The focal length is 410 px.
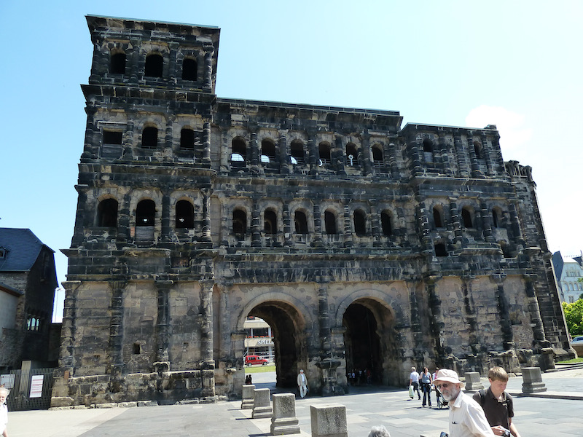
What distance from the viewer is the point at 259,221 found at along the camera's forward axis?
79.7 ft

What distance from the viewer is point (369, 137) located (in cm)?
2811

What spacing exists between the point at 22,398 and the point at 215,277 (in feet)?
35.3

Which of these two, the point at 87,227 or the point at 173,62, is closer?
the point at 87,227

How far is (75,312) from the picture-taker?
2034 cm

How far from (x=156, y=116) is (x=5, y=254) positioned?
14.9 meters

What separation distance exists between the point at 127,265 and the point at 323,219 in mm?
11548

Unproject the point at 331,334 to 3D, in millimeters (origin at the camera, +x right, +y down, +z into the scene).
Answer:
(2300, 6609, 23297)

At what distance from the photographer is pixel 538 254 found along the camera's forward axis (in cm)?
2986

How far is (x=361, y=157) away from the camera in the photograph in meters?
27.6

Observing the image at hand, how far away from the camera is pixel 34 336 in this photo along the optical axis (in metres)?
27.7

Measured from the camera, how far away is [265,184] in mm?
24938

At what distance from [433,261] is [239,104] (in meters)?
15.6

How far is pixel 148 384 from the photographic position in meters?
20.0

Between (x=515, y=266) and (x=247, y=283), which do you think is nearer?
(x=247, y=283)

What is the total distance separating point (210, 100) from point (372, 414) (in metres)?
19.3

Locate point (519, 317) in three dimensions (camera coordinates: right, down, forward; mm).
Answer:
(14668, 6407, 26391)

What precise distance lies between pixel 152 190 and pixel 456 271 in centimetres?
1899

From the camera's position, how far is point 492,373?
18.4ft

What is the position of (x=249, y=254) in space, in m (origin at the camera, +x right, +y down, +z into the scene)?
(-2.37, 2.04, 23.20)

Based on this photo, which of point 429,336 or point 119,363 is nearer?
point 119,363
